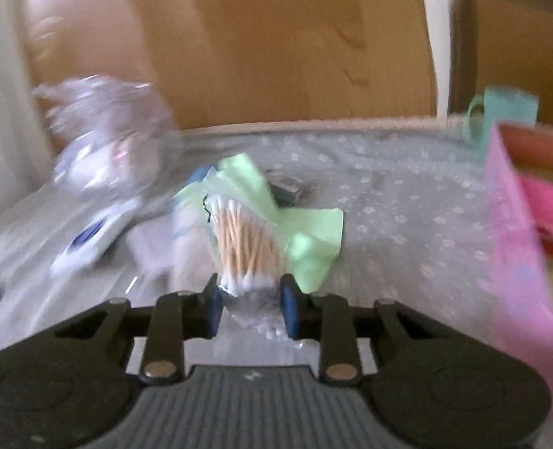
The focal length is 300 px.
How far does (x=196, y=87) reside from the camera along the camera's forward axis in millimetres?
420

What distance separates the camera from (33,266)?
28.0 centimetres

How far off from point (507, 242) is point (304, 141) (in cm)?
31.7

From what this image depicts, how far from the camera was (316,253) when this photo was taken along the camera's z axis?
0.251 m

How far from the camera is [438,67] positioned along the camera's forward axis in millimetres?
334

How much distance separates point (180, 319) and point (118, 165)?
0.381m

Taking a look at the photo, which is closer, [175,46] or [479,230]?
[479,230]

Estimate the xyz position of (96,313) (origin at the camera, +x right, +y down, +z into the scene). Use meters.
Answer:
(-0.052, 0.027, 0.075)

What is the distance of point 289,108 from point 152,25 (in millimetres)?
248

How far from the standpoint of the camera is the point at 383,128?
39.3 cm

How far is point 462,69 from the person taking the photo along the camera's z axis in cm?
31.4

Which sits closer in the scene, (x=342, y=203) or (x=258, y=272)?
(x=258, y=272)

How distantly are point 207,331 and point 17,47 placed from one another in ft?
2.509

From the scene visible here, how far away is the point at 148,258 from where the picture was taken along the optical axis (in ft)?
0.876

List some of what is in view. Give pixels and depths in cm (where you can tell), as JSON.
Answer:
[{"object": "light green cloth", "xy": [311, 232], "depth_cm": 27.7}, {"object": "pink tin box", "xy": [521, 257]}]

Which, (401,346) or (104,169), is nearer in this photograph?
(401,346)

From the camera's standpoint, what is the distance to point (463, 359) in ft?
0.182

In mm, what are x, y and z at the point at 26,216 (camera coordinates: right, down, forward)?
(-439, -9, 408)
